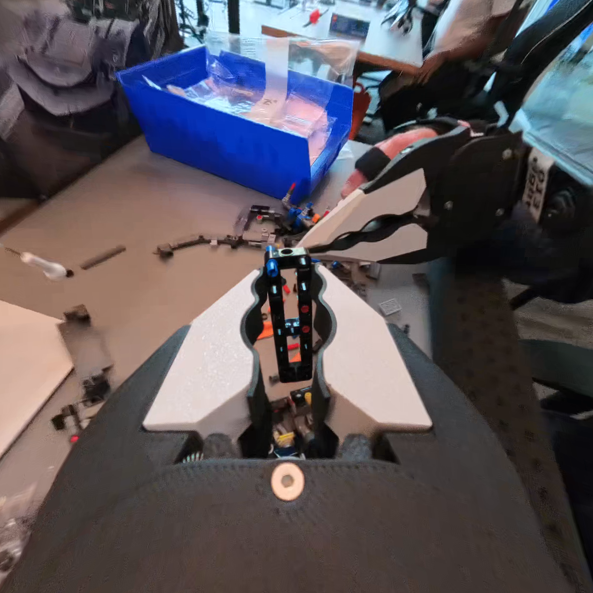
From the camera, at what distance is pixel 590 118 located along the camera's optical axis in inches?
118.52

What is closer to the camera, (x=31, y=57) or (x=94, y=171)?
(x=31, y=57)

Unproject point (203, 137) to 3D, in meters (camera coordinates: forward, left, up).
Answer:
(0.368, 0.131, 0.224)

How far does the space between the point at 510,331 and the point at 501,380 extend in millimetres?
70

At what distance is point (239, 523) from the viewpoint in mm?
44

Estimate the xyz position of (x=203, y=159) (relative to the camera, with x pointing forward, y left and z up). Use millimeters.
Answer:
(401, 144, 210)

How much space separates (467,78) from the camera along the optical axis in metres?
1.42

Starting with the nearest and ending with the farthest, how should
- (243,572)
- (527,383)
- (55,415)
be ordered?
(243,572) → (55,415) → (527,383)

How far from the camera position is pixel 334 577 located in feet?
0.13

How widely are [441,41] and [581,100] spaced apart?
3.15 m

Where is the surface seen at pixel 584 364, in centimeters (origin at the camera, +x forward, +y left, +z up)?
(42.3, -44.5, -10.4)

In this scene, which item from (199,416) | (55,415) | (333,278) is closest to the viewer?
(199,416)

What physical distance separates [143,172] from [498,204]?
448 millimetres

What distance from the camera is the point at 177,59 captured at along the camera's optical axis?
0.42 metres

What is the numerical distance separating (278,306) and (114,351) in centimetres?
19.0

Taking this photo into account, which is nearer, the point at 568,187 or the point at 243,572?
the point at 243,572

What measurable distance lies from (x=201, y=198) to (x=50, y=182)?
187mm

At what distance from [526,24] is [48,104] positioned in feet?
15.39

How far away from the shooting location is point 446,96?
1505 millimetres

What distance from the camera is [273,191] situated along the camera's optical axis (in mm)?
397

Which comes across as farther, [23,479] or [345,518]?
[23,479]

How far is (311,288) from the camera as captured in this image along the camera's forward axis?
131mm

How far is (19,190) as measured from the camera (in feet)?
1.06
